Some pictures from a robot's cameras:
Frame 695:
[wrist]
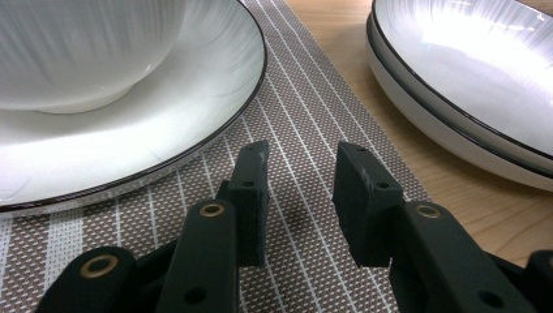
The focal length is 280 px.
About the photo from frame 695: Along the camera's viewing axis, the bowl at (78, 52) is 8 cm out.
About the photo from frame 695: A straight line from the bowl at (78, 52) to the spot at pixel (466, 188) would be 18 cm long.
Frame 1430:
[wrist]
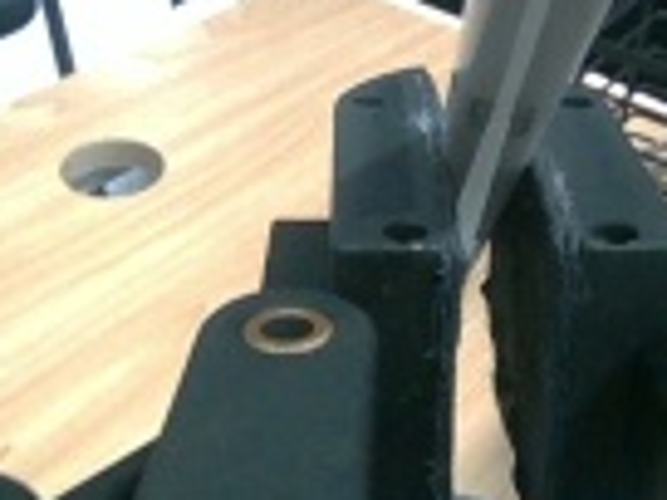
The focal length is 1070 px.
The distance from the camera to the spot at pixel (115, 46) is 186 cm.
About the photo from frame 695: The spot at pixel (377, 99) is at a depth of 18 cm.
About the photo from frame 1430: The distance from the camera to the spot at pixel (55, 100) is 57 cm.
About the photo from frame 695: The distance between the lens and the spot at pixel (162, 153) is 12 cm.
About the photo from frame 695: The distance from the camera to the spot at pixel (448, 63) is 21 cm.
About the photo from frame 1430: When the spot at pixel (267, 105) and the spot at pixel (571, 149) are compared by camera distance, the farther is the spot at pixel (267, 105).
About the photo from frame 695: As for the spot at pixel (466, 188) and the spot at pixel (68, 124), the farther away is the spot at pixel (466, 188).
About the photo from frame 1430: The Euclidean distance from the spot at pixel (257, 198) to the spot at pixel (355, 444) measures 45 cm.
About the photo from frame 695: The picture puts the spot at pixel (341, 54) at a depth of 21 cm.
